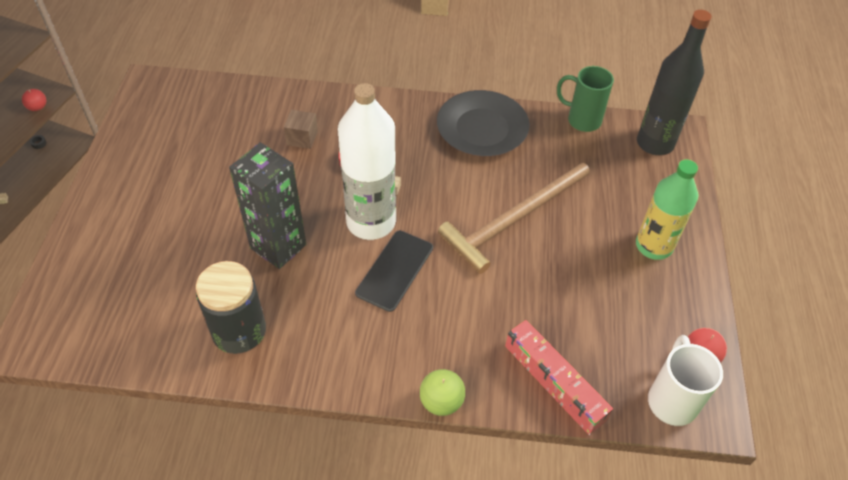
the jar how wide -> I'd say 0.3 feet.
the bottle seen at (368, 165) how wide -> I'd say 0.3 feet.
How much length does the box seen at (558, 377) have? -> About 0.6 feet.
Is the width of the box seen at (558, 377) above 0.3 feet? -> no
